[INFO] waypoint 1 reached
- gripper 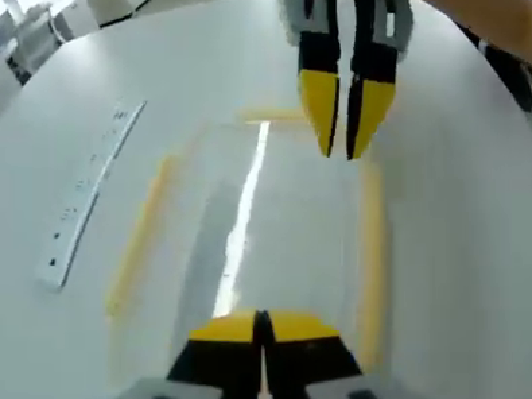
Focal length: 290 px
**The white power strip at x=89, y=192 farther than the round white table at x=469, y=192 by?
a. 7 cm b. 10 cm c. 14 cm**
a

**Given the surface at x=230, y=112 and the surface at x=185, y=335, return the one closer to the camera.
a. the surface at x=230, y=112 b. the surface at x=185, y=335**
b

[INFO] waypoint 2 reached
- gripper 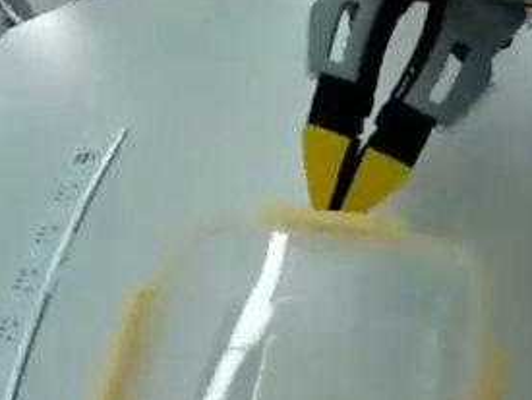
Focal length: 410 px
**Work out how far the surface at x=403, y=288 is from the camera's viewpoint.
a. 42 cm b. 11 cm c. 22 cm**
c

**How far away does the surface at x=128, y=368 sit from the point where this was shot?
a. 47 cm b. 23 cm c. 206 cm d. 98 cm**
b

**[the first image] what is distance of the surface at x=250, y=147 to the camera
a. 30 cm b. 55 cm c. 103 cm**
a

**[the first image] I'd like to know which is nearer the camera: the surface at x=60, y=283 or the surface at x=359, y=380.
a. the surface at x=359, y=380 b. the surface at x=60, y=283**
a

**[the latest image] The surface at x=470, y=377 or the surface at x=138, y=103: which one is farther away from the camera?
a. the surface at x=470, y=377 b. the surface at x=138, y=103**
b

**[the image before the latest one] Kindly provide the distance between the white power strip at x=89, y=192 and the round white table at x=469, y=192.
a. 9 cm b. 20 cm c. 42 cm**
c

